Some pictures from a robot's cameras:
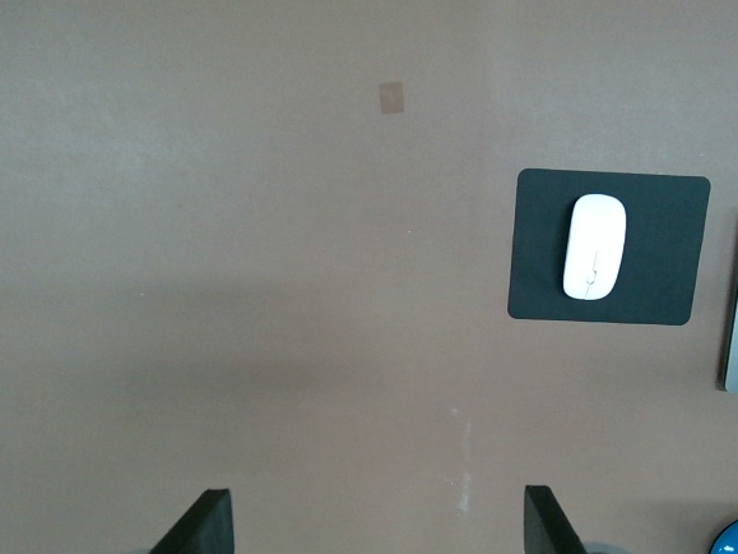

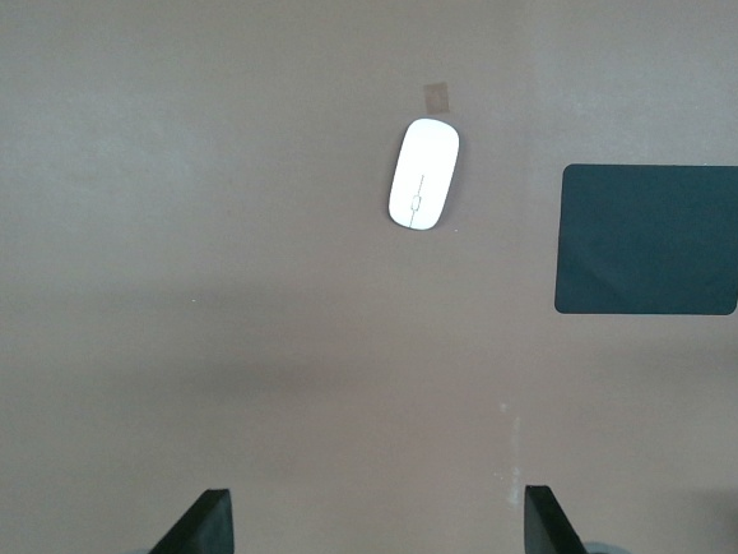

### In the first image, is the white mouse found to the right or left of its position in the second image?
right

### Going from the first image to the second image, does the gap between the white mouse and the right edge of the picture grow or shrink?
grow

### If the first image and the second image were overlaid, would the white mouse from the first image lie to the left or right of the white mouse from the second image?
right

